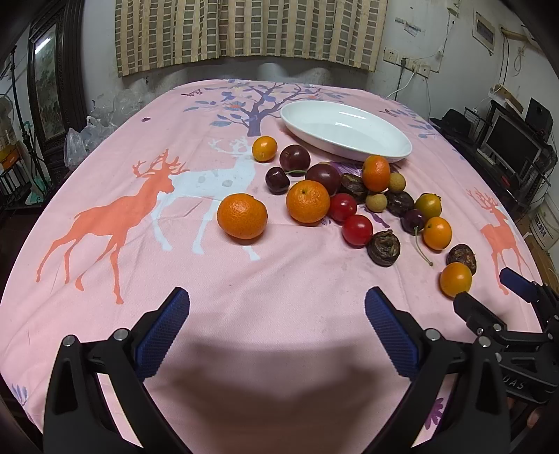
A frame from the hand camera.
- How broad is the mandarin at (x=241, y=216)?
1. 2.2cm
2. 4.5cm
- 2
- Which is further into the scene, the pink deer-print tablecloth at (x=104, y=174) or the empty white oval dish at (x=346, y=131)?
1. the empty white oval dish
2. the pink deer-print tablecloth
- 1
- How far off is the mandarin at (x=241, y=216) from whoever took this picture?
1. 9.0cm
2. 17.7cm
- 2
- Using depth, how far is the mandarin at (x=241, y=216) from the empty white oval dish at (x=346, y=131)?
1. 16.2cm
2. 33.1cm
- 2
